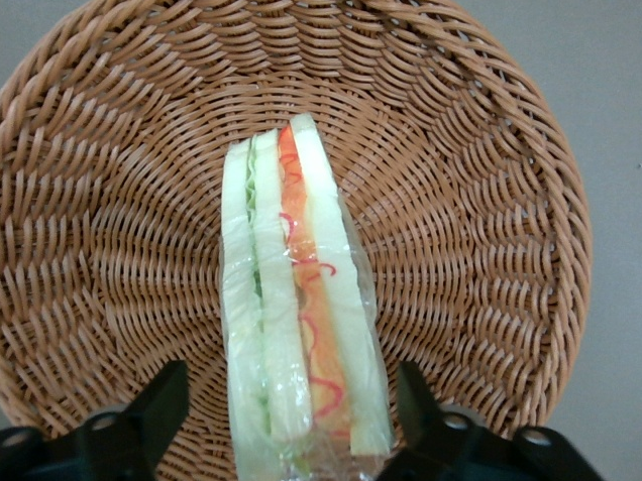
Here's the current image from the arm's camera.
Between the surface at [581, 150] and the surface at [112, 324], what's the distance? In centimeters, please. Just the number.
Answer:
29.2
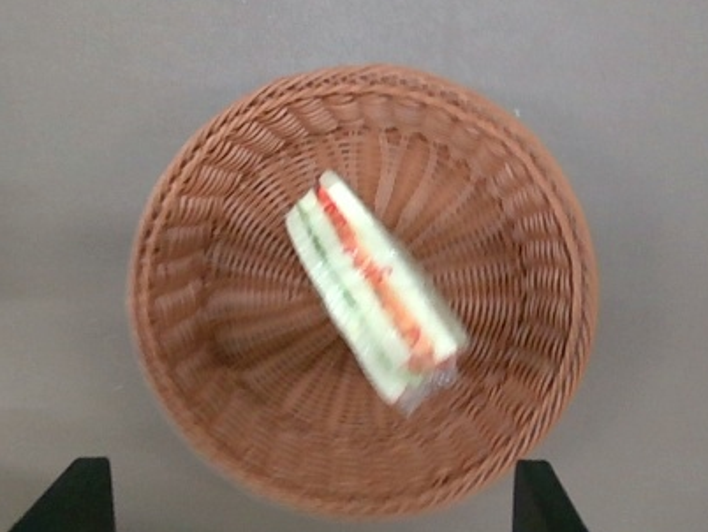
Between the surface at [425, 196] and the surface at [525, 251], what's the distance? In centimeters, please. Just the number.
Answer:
7.7
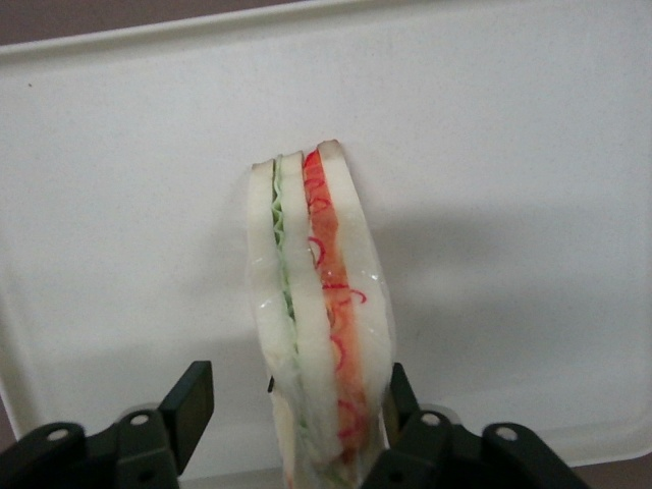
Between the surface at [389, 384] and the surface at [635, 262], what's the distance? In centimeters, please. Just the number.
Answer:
17.8
